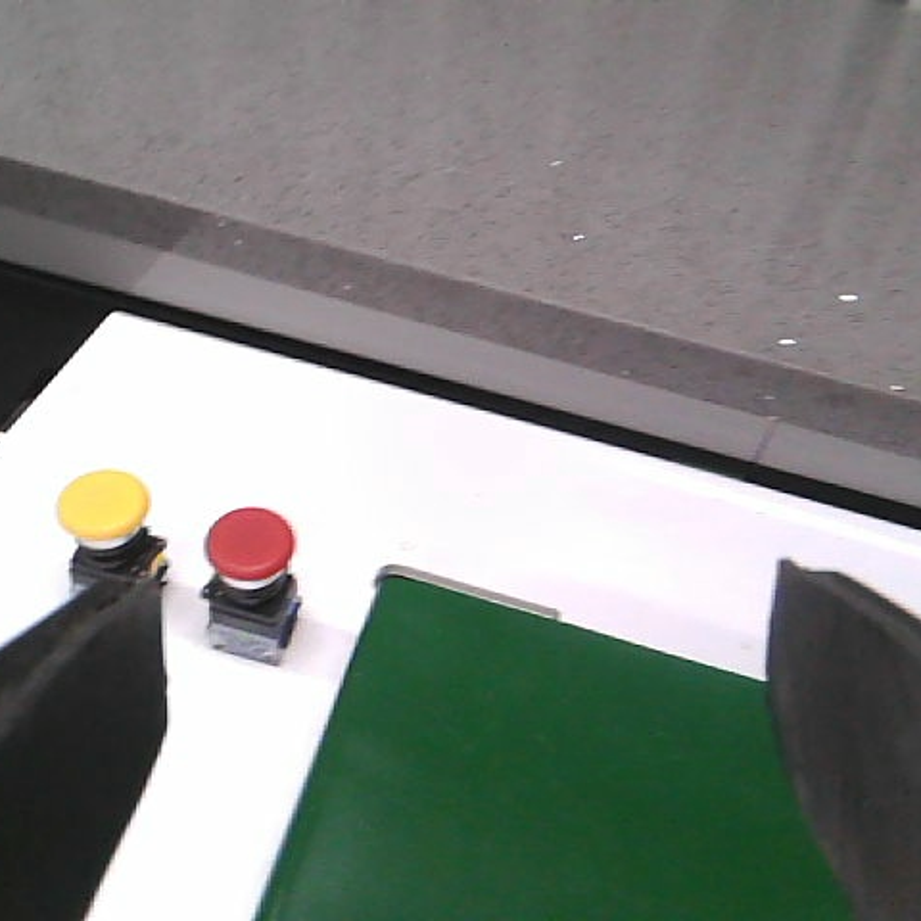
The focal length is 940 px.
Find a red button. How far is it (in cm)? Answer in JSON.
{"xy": [248, 545], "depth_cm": 40.1}
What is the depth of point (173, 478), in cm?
51.8
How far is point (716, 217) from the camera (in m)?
0.602
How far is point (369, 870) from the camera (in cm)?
32.1
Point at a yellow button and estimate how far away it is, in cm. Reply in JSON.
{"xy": [104, 507], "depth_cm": 40.7}
